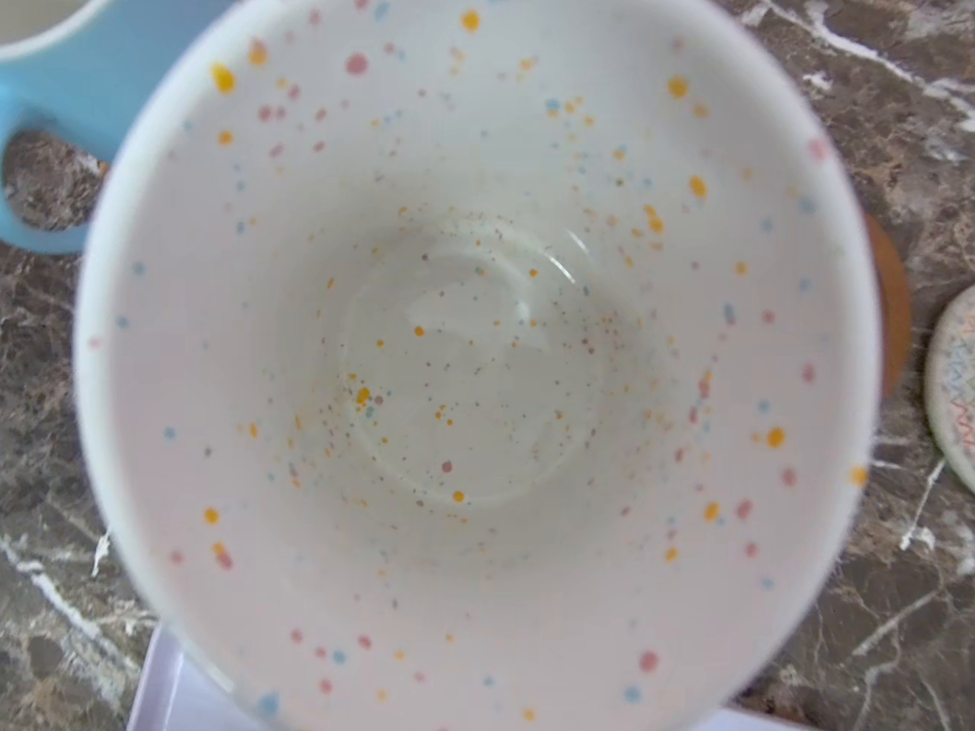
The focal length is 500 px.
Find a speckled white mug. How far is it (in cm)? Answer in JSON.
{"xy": [476, 320], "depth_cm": 13.6}
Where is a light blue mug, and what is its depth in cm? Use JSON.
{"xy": [67, 30], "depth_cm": 12.0}
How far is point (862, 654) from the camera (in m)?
0.209
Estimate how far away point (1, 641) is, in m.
0.217
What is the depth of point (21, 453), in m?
0.224
